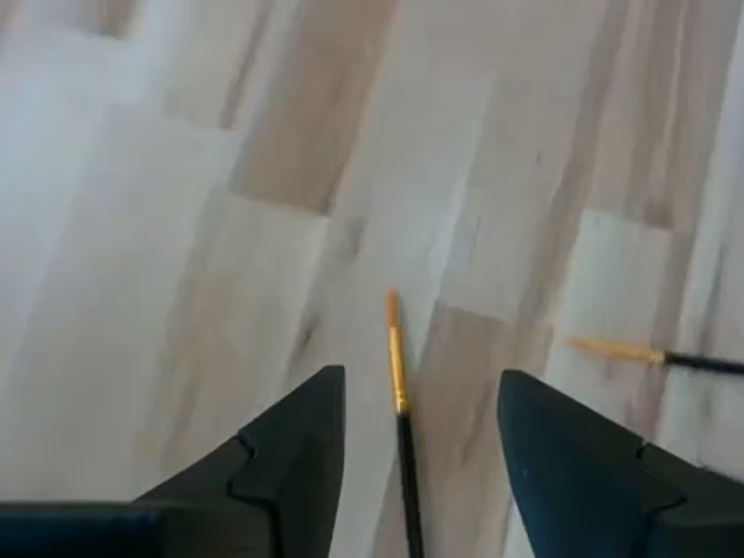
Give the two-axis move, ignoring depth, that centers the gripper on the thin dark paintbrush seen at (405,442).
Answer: 0.000 metres to the left / 0.053 metres down.
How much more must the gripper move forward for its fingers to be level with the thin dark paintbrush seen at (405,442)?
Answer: Roughly 0.065 metres.
